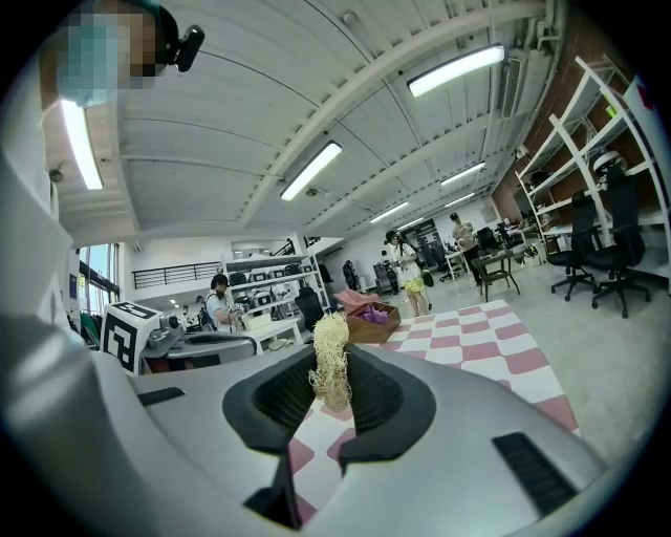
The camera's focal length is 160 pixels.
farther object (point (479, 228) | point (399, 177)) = Point (479, 228).
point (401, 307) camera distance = 11.4ft.
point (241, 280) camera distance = 8.2ft.
